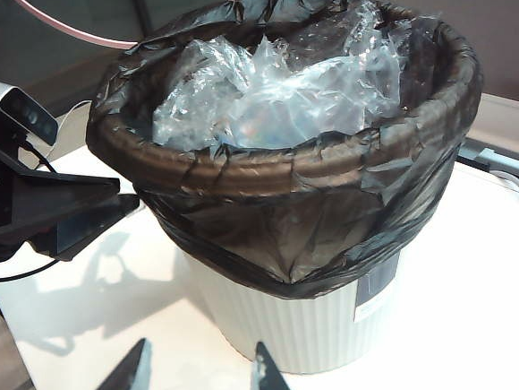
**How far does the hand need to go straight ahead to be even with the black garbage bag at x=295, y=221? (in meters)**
Something like 0.105 m.

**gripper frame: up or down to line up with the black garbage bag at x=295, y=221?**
Move down.

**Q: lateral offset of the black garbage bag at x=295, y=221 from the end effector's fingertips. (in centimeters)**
It comes to 3.6 cm to the right.

